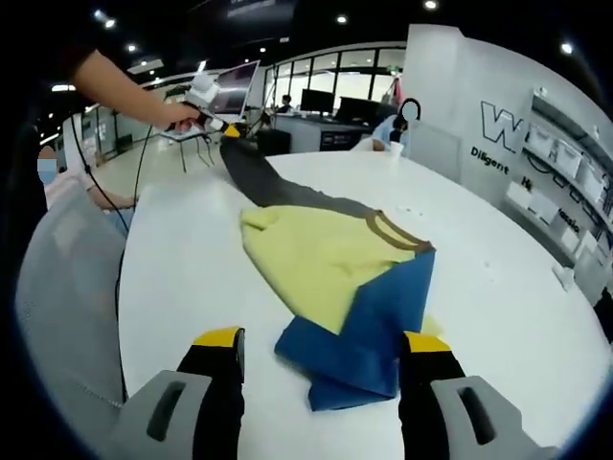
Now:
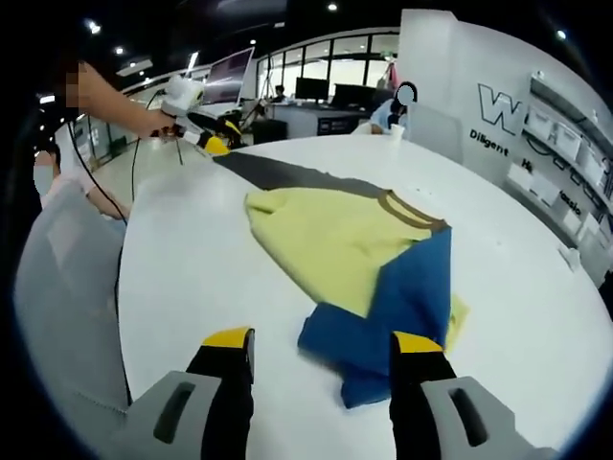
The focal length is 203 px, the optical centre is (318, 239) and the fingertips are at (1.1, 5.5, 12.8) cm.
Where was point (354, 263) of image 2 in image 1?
[335, 281]
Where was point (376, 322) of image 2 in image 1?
[348, 338]
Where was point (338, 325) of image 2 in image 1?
[312, 338]
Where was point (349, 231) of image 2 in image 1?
[333, 250]
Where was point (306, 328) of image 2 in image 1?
[282, 338]
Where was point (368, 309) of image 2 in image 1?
[341, 326]
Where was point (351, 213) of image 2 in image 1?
[338, 232]
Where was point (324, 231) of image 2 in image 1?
[309, 250]
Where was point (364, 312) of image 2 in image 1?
[337, 329]
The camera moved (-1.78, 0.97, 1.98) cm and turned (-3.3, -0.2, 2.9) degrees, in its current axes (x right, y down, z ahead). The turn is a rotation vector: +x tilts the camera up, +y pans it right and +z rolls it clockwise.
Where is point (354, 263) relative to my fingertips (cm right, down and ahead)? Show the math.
Same point in image 1: (335, 281)
Lens distortion: small
With the camera's turn undone = (335, 281) rotated by (3.3, 0.2, -2.9) degrees = (337, 268)
Disparity in x = 337 - 354 = -17 px
Pixels from centre = 337 - 318 = 19 px
Depth = (focal length · move right - pixels from centre · move ahead) / disparity = (203 · (-1.78) - 19 · 1.98) / (-17) = (-361.34 - 37.62) / (-17) = -398.96 / (-17) = 23.5 cm
Right of the camera = (x - centre x) · depth / focal length = (354 - 318) · 23.5 / 203 = 4.2 cm
Down from the camera = (y - centre y) · depth / focal length = (263 - 239) · 23.5 / 203 = 2.8 cm
From the fingertips = (right, down, depth) - fingertips = (4.2, 2.8, 23.5) - (1.1, 5.5, 12.8) = (3.1, -2.7, 10.7) cm
Between the fingers? no
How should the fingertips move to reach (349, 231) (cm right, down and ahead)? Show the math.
Same point in image 1: (333, 250)
Lens distortion: small
With the camera's turn undone = (333, 250) rotated by (3.3, 0.2, -2.9) degrees = (334, 238)
Disparity in x = 334 - 349 = -15 px
Pixels from centre = 334 - 318 = 16 px
Depth = (focal length · move right - pixels from centre · move ahead) / disparity = (203 · (-1.78) - 16 · 1.98) / (-15) = (-361.34 - 31.68) / (-15) = -393.02 / (-15) = 26.2 cm
Right of the camera = (x - centre x) · depth / focal length = (349 - 318) · 26.2 / 203 = 4.0 cm
Down from the camera = (y - centre y) · depth / focal length = (231 - 239) · 26.2 / 203 = -1.0 cm
From the fingertips = (right, down, depth) - fingertips = (4.0, -1.0, 26.2) - (1.1, 5.5, 12.8) = (2.9, -6.5, 13.4) cm
Between the fingers? no
